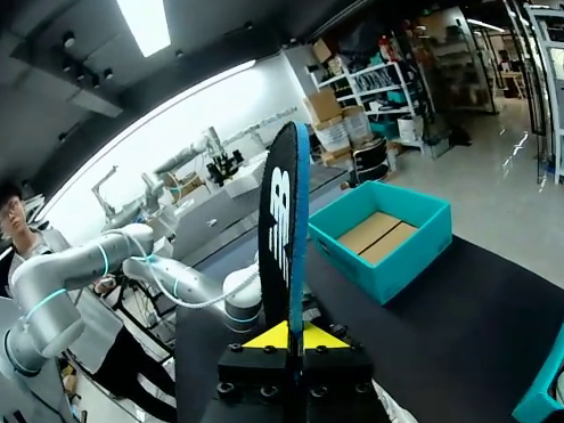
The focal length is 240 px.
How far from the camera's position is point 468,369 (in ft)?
0.899

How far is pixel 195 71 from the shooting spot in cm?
390.7

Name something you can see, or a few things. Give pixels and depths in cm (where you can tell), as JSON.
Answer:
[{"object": "open teal cardboard shoebox", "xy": [383, 240], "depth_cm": 73.4}, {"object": "sneaker", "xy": [401, 421], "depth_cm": 23.1}, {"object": "insole", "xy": [284, 228]}]

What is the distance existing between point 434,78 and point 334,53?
202.0 centimetres

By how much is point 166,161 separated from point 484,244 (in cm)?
230.9

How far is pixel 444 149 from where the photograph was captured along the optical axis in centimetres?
272.6

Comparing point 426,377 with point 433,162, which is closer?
point 426,377

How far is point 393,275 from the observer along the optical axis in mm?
505

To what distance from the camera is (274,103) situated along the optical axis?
14.977ft

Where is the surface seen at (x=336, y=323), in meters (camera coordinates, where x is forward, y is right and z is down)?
(0.551, 0.138, 0.283)

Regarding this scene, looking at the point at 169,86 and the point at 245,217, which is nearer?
the point at 245,217

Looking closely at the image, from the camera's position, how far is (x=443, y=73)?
3.777m

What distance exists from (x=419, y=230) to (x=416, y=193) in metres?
0.187

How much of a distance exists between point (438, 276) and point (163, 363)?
2100 mm

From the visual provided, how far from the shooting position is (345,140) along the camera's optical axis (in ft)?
9.059

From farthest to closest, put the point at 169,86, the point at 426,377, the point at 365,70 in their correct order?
the point at 169,86
the point at 365,70
the point at 426,377

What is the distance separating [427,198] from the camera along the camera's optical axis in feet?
1.937

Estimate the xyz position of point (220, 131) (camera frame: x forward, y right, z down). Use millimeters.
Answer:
(4406, -1205, -1568)
